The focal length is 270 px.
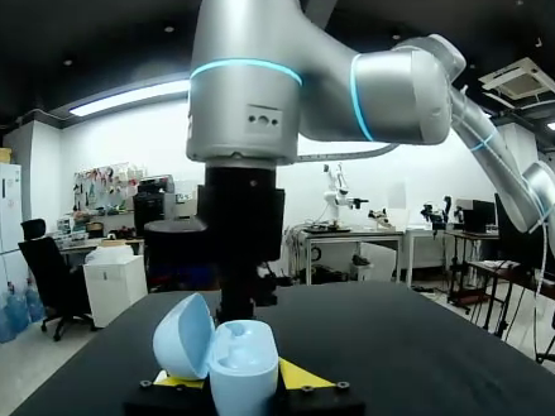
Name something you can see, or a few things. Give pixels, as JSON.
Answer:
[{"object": "open earbud case", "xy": [243, 378]}]

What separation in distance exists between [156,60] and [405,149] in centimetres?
327.2

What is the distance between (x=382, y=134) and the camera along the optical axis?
0.691ft

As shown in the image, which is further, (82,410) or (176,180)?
(176,180)

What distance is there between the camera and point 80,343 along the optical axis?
1549 mm

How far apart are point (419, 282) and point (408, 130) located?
347.3cm

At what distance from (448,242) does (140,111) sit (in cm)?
451.4

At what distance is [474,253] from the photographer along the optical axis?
2681 millimetres

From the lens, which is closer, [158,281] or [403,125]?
[403,125]

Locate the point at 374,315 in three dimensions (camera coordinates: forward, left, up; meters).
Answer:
(0.458, -0.192, -0.196)

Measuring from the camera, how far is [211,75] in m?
0.187

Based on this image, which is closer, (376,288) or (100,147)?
(376,288)

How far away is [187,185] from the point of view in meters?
3.037

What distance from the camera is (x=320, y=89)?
8.25 inches

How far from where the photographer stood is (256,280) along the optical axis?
0.198 metres

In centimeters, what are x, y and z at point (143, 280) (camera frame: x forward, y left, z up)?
(212.0, 120.5, -61.7)

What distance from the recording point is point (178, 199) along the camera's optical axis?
301.5 centimetres

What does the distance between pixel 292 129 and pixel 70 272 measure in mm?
2422
